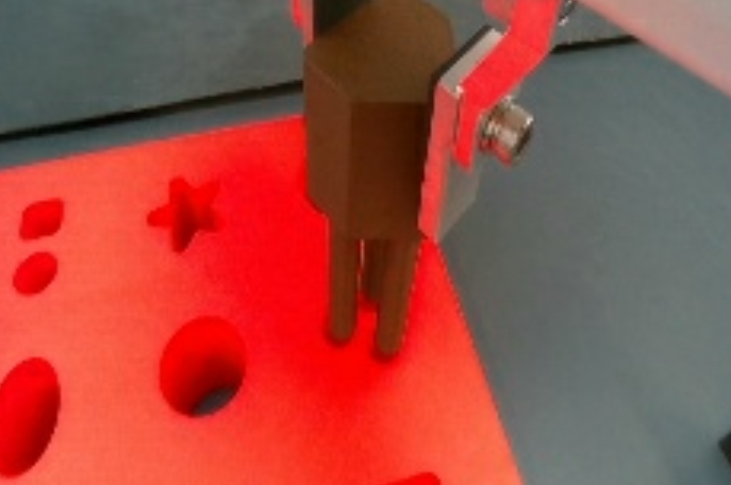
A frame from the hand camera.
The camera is 23.5 cm above the work surface.
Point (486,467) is 5.0 cm above the work surface.
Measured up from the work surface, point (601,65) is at 0.0 cm.
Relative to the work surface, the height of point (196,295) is 5.0 cm.
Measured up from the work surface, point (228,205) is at 4.9 cm.
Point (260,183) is 5.0 cm above the work surface.
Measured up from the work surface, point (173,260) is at 4.9 cm.
